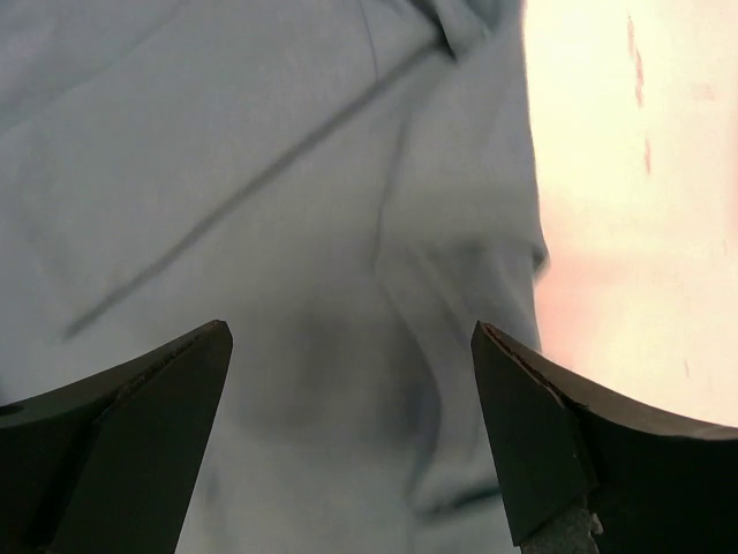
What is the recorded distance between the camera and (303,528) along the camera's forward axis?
0.246 metres

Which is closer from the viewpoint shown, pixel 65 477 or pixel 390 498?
pixel 65 477

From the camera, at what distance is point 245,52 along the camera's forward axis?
20.2 cm

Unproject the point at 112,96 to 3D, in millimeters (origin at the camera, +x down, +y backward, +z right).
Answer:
(-85, -203, -117)

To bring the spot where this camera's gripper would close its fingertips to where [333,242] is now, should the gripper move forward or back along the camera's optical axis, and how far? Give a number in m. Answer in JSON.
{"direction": "forward", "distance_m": 0.069}

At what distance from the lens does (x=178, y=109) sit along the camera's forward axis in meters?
0.205

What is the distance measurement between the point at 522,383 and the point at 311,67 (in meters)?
0.169

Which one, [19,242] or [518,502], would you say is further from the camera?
[19,242]

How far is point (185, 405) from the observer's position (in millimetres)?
114

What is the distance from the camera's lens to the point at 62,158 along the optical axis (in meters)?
0.206

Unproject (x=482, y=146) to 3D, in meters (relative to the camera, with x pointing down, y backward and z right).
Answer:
(-0.065, -0.214, 0.054)

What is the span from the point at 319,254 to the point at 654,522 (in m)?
0.177

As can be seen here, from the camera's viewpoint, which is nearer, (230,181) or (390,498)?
(230,181)

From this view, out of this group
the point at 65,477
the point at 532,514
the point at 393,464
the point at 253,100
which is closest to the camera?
the point at 65,477

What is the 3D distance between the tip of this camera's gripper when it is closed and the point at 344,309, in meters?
0.075

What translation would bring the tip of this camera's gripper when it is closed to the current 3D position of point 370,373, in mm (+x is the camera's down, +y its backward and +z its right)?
(29, -82, 7)

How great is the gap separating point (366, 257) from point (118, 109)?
0.133 meters

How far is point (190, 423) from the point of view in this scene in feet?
0.389

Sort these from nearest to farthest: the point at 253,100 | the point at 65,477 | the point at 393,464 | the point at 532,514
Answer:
the point at 65,477
the point at 532,514
the point at 253,100
the point at 393,464

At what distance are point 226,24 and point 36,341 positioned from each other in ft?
0.581

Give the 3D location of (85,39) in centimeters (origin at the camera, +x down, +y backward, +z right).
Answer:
(-10.8, -19.8, -12.6)

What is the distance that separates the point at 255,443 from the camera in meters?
0.235

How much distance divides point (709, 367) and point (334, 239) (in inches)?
8.29

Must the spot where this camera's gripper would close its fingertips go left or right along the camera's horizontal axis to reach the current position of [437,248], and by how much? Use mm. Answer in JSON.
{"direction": "right", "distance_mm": 40}

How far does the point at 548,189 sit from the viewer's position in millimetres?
219

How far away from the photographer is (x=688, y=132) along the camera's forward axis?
8.49 inches

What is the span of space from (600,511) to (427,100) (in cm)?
18.4
